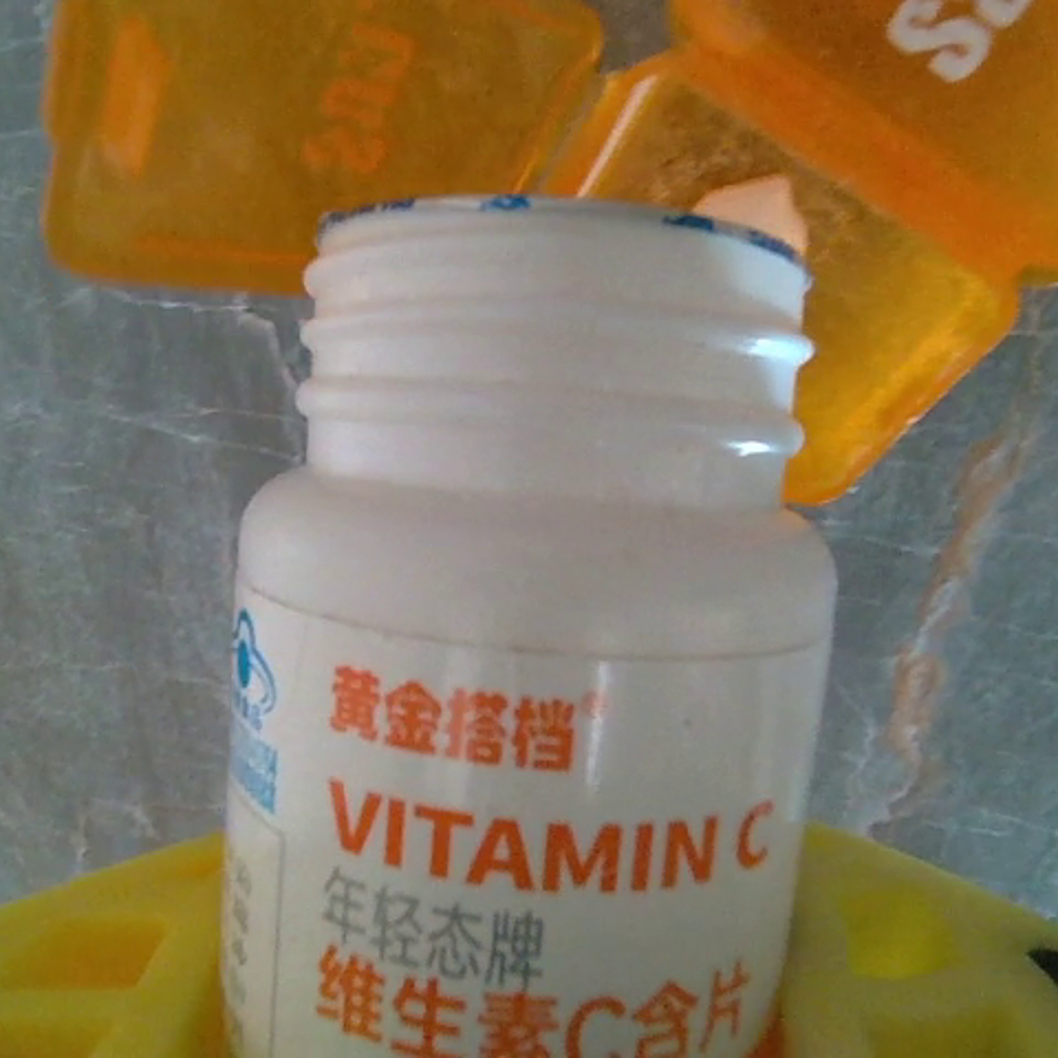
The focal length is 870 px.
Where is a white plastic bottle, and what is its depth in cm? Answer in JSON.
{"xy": [534, 618], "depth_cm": 5.5}
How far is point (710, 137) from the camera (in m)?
0.071
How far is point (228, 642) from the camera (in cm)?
16.1
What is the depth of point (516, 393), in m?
0.058
